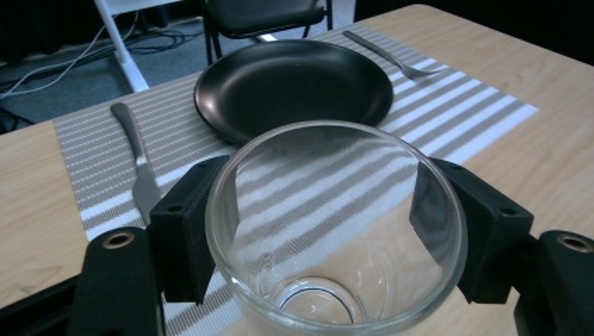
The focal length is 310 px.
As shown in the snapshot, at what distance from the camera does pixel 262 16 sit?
0.955 meters

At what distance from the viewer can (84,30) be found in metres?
1.704

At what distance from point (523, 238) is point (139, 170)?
287mm

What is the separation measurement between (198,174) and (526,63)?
0.504 m

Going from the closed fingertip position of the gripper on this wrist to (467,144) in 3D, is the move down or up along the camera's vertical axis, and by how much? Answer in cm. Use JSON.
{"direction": "up", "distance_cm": 3.1}

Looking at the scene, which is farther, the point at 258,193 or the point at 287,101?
the point at 287,101

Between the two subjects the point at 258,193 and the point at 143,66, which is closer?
the point at 258,193

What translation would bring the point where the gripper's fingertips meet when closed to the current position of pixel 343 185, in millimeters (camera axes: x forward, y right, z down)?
(3, 8, -1)

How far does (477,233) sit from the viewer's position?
7.4 centimetres

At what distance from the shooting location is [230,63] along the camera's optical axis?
1.214 feet

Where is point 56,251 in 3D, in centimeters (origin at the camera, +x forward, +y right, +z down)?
(22.8, -18.2, 6.3)

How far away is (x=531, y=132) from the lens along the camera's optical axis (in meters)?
0.323

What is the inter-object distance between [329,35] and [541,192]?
0.350m

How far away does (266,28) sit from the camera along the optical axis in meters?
0.970

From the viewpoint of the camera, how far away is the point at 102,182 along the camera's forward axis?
272 mm

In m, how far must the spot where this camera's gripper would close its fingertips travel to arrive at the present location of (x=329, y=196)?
0.010

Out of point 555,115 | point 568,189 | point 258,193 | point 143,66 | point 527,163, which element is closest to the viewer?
point 258,193

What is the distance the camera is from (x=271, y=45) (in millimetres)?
391

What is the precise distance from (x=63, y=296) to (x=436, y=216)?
0.298ft

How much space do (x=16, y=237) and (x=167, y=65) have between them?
1593 millimetres

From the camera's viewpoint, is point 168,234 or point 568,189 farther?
point 568,189

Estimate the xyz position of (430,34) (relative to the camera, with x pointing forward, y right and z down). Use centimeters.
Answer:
(48.2, 21.3, -21.4)

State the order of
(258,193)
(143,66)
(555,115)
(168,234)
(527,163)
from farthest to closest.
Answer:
(143,66)
(555,115)
(527,163)
(258,193)
(168,234)

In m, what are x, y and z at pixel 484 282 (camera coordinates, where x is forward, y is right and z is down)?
(0.074, 0.046, 0.028)

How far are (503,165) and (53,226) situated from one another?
1.308 ft

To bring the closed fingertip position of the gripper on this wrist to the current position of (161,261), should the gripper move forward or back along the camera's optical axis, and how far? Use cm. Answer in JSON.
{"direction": "back", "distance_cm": 4.2}

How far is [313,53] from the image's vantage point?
39.1cm
